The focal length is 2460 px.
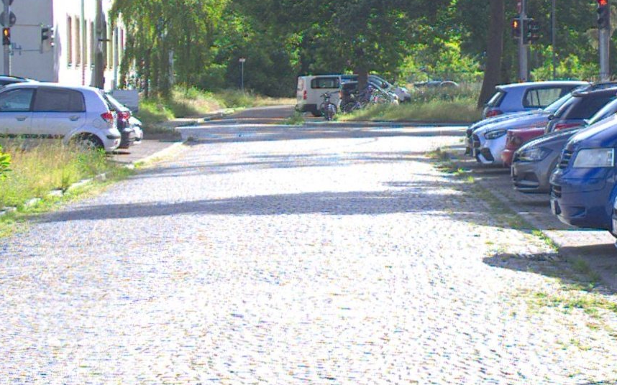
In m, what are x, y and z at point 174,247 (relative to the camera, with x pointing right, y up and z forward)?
(-1.24, -0.50, 22.74)

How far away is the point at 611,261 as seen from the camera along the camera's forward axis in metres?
21.5

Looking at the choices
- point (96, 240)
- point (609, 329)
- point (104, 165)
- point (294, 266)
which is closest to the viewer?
point (609, 329)

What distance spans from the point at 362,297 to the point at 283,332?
2.84m

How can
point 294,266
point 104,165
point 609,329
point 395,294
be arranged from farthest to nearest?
point 104,165
point 294,266
point 395,294
point 609,329

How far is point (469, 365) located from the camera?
43.1 ft

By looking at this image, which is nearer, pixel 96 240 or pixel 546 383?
pixel 546 383

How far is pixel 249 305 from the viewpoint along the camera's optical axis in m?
16.6

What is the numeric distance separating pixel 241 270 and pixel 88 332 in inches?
187

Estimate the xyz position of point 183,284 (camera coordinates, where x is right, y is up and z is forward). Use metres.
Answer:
(-0.95, -0.69, 18.74)

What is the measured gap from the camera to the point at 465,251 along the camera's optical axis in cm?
2249

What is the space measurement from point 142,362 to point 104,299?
418cm

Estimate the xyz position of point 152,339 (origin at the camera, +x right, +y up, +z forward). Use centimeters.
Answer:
(-92, -86, 1454)

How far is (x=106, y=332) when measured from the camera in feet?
49.4

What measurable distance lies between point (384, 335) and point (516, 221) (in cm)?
1354

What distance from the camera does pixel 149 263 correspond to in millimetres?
20801

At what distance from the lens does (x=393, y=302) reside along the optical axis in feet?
56.5

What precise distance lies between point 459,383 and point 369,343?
1.85 meters

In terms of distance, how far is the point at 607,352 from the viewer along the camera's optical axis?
14.3m

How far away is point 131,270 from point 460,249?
403cm

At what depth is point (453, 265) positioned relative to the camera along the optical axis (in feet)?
68.9

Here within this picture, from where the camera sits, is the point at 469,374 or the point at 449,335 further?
the point at 449,335

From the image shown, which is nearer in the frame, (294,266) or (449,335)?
(449,335)
